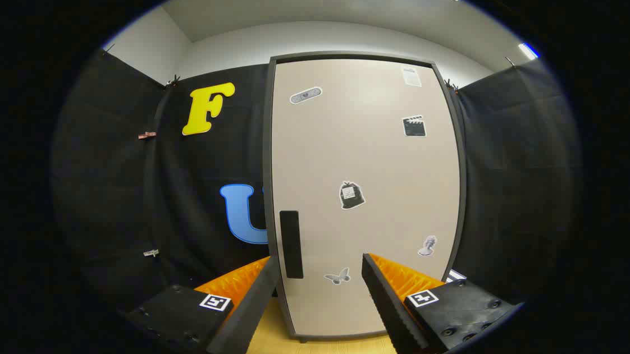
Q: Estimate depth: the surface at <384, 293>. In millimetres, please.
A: approx. 84 mm
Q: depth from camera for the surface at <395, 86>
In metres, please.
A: approx. 0.288 m
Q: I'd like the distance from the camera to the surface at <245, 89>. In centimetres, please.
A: approx. 79.8 cm
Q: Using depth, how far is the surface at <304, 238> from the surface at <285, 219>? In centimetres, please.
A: approx. 5.0 cm
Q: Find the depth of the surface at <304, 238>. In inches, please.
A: approx. 11.6 in
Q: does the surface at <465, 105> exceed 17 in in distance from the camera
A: yep
